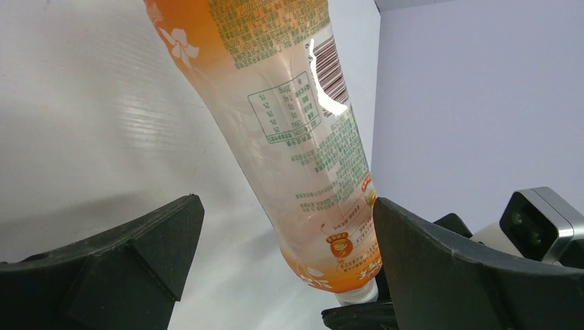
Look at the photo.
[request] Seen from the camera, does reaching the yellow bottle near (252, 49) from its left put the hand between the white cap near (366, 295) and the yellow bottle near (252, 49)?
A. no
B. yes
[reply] A.
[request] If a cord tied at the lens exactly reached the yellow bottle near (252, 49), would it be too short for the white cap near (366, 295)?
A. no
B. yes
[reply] B.
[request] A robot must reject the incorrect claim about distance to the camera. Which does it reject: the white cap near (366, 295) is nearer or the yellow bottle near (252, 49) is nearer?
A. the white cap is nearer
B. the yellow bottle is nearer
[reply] A.
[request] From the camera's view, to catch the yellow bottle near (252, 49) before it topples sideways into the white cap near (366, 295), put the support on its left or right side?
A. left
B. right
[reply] B.
